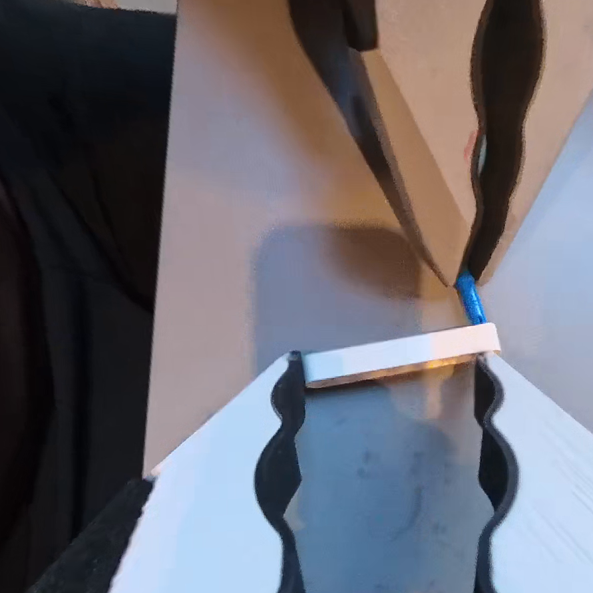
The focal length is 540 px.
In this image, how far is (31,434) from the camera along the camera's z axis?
24.3 centimetres

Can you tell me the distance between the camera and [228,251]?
169 millimetres

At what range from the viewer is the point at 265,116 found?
7.16 inches

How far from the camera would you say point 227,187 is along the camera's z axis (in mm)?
176

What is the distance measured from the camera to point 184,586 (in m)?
0.07

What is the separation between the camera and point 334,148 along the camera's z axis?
176 mm

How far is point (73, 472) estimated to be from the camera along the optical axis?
23.8 cm

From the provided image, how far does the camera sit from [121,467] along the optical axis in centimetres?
24.5

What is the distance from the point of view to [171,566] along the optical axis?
0.07 m
